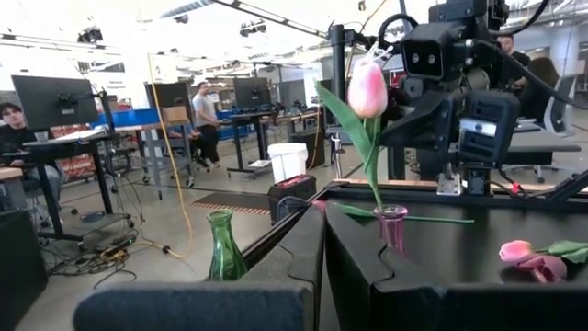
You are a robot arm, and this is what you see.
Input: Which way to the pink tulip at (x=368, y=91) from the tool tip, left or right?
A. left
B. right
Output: B. right
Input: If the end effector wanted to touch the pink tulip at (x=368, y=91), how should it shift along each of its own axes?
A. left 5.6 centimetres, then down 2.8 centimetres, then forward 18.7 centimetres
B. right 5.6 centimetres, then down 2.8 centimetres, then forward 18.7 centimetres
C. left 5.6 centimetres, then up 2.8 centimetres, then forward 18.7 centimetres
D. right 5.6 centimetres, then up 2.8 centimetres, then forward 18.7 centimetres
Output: D. right 5.6 centimetres, then up 2.8 centimetres, then forward 18.7 centimetres
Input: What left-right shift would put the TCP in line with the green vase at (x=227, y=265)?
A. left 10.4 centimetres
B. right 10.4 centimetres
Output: A. left 10.4 centimetres
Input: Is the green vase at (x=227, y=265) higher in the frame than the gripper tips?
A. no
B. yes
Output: A. no
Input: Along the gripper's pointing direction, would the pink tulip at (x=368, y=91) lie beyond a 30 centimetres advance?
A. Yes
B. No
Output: B. No
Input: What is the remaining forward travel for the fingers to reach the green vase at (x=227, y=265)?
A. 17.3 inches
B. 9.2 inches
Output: B. 9.2 inches
